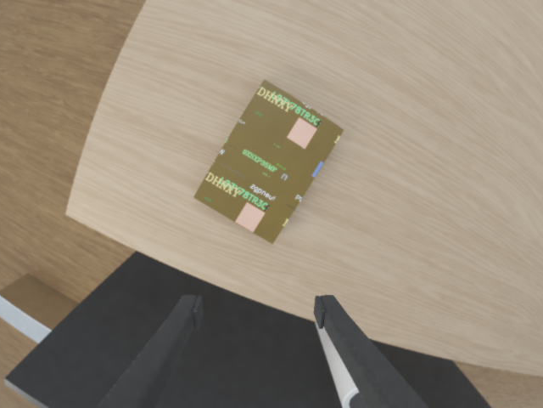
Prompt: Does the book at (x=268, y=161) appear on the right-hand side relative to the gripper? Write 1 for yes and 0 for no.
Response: 1

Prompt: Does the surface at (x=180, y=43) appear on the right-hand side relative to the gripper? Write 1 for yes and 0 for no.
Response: 0

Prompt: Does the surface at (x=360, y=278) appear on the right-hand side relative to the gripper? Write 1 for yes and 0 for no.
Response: 1

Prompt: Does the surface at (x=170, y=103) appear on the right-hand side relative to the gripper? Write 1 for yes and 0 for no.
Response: 0

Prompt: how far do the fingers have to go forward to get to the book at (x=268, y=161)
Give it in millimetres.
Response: 282mm.

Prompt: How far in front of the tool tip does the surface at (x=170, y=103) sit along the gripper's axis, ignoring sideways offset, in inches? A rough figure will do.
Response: 12in.

